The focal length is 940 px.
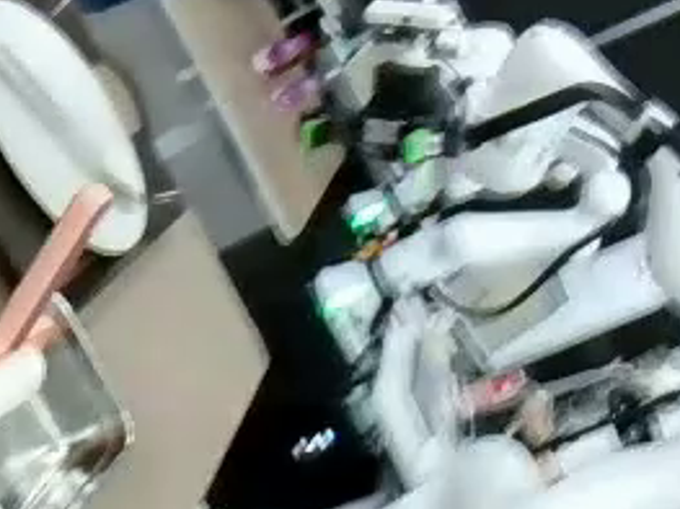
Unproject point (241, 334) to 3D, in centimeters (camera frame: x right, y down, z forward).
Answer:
(-11.1, 9.0, 105.9)

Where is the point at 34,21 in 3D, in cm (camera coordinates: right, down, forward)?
(-28.8, -22.9, 85.7)

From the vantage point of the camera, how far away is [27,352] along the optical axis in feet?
1.81

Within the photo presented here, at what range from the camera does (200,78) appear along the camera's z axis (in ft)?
6.13

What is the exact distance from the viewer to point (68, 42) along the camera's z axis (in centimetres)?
94.8

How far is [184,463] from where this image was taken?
79.0 cm

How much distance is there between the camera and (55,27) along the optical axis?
0.93 meters

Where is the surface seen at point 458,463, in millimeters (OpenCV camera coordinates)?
(127, 216, 961)

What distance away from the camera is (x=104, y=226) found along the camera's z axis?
0.82 m

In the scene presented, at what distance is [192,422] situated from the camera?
2.757 ft

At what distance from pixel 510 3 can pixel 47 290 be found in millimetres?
3906

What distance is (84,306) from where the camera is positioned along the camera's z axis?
74.1cm

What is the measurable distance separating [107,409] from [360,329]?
1.49 meters

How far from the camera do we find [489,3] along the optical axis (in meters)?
4.12
